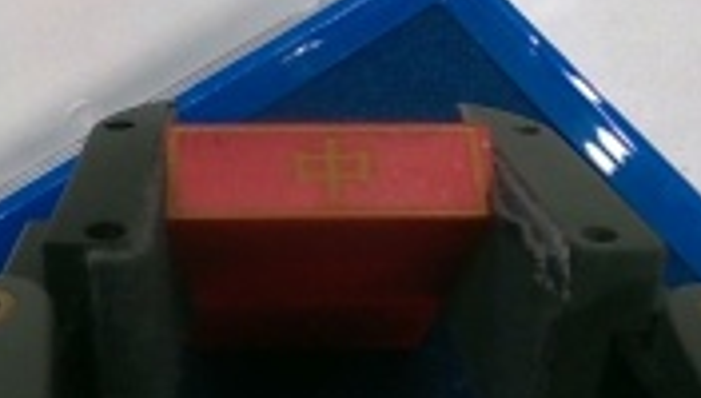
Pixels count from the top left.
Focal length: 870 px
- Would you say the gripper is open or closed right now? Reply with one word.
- Closed
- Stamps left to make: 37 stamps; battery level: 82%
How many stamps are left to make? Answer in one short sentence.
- There are 37 stamps left to make.
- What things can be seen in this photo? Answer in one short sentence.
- There is a red block with a gold character on it, a blue case, two dark gripper jaws and a pale surface.
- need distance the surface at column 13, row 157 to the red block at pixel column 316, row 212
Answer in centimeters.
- about 7.5 cm
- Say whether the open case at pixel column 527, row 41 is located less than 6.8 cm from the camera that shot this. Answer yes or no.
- no
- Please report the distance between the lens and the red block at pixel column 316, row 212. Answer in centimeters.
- about 9.3 cm
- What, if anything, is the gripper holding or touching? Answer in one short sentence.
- It is holding a red block between its jaws.
